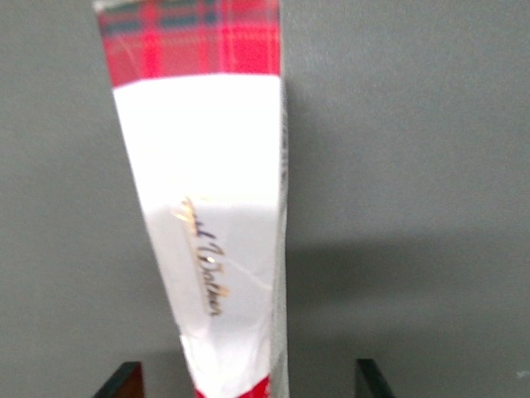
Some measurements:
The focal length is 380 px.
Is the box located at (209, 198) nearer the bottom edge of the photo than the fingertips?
no
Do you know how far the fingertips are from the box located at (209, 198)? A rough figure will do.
97 mm
